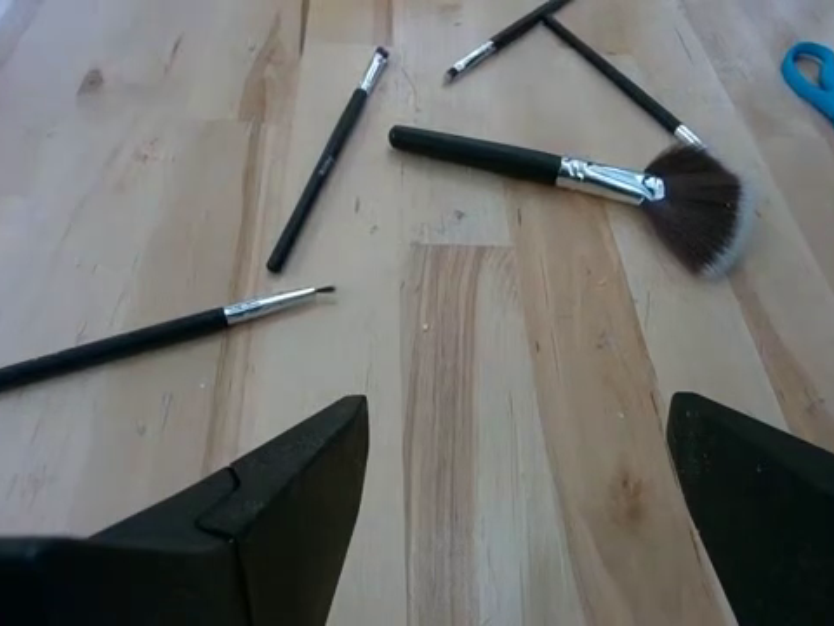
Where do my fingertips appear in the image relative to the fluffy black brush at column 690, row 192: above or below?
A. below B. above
A
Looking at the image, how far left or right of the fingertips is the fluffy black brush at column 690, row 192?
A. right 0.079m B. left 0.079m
A
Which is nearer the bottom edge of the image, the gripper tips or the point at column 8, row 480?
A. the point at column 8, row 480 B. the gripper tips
A
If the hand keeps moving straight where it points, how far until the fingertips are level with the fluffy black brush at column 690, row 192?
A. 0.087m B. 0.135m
B
